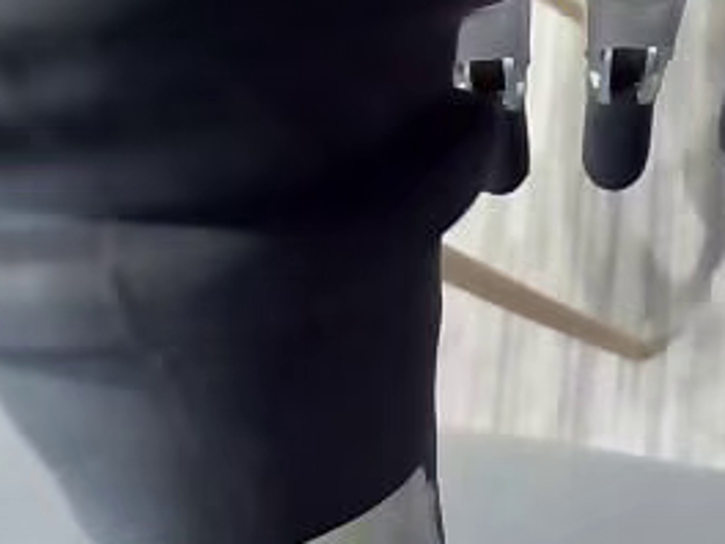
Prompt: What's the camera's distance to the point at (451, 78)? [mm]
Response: 55 mm.

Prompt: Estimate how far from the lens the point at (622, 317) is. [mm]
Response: 730 mm.

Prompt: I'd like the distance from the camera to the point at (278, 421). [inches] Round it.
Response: 2 in.

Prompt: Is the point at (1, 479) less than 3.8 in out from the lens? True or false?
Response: False.

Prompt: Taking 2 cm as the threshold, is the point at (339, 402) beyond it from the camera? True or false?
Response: True.

